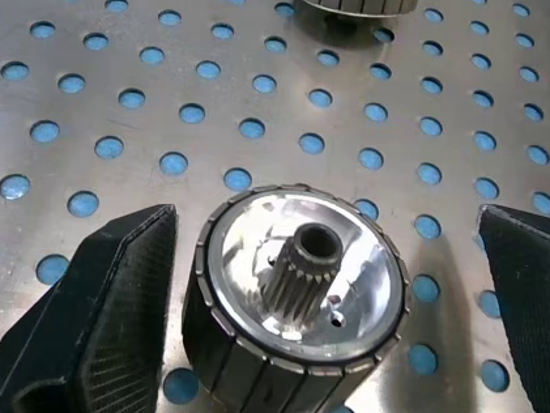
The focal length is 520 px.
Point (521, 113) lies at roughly 149 millimeters from the camera.
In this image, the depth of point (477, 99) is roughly 152 millimeters.
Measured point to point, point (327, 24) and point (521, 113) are 63 millimeters apart.
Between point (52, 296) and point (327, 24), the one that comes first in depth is point (52, 296).
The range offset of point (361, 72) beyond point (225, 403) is 50 millimeters.
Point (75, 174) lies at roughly 116 millimeters from the camera.
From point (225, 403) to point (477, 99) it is 112 millimeters.
